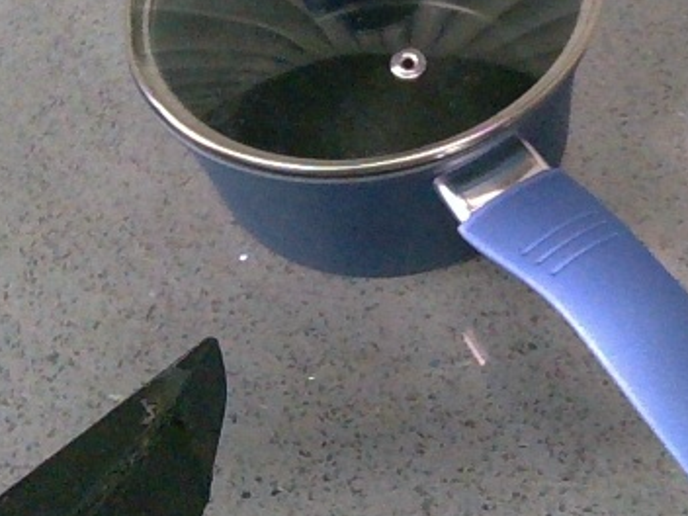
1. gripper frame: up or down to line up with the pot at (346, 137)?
down
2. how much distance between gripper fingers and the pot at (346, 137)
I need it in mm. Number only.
155
